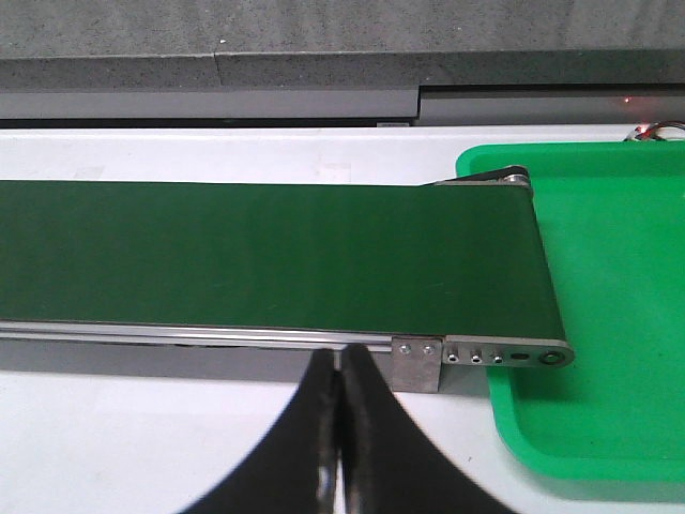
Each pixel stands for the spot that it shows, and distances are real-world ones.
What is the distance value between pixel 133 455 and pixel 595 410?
12.48 inches

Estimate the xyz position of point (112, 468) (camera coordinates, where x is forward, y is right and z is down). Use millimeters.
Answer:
(358, -152, 151)

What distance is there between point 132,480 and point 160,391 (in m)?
0.064

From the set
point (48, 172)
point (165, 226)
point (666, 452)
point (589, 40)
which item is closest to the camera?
point (666, 452)

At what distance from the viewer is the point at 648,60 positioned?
523 mm

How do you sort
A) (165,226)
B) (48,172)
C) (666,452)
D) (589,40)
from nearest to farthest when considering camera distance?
(666,452) → (165,226) → (589,40) → (48,172)

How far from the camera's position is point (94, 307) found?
1.204 ft

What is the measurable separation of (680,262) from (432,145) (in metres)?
0.259

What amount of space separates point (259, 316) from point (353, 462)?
0.280 meters

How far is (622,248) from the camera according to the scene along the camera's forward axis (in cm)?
45.9

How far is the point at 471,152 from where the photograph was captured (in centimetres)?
51.8

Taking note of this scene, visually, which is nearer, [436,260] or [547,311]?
[547,311]

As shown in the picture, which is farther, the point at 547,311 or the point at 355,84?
the point at 355,84

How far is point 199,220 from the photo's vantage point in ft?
1.380

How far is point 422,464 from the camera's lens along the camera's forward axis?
71 mm

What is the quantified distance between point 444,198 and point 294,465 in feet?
1.213

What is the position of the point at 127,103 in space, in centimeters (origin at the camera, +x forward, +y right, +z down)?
(61.8, -24.6, -16.4)

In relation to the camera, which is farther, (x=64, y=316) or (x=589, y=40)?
(x=589, y=40)

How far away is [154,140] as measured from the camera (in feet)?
2.021

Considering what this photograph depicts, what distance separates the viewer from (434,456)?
0.239 feet

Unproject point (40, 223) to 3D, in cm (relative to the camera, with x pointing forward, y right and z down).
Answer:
(42.8, -24.1, -1.7)

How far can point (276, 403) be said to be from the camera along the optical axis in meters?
0.385

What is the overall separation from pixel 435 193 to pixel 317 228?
0.101m
